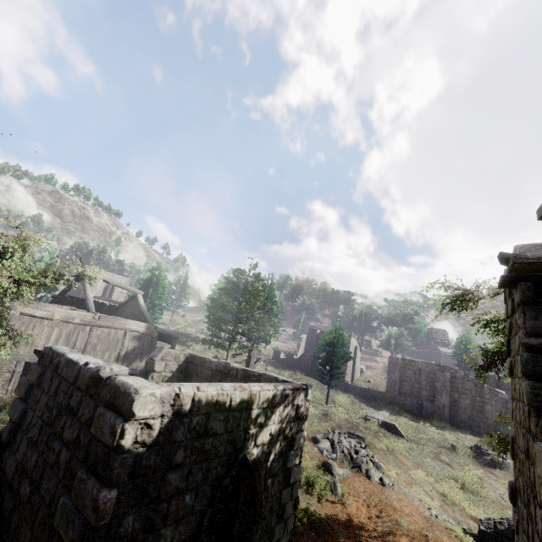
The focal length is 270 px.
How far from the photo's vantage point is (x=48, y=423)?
5043mm

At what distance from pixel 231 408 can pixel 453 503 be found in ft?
52.7

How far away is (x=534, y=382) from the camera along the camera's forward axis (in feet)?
13.5

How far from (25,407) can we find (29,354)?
525 inches

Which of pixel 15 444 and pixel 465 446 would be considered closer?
pixel 15 444

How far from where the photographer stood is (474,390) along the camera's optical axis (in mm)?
28562

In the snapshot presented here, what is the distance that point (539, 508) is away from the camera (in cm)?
368

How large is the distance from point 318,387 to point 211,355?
13625 millimetres

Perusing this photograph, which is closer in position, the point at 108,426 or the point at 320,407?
the point at 108,426

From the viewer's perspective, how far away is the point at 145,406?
405cm

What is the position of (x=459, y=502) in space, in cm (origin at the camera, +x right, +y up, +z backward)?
(1001, -1231, -1440)

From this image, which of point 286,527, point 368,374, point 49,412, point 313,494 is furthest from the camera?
point 368,374

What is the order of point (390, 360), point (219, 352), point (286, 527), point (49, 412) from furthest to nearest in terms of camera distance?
1. point (219, 352)
2. point (390, 360)
3. point (286, 527)
4. point (49, 412)

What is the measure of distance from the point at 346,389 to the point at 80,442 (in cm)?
3475

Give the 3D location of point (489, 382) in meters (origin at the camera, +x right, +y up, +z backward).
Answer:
(27.69, -14.14, -34.41)

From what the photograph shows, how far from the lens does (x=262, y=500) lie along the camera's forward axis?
6.32 meters

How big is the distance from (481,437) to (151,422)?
112ft

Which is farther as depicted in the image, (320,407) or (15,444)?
(320,407)

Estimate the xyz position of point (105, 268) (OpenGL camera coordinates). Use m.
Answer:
(-47.27, 0.60, -77.38)

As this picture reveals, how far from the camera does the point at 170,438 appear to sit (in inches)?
175

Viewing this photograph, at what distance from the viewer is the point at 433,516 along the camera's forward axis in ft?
39.8

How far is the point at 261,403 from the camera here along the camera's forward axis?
6.41 meters

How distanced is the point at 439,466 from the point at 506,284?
66.5 ft
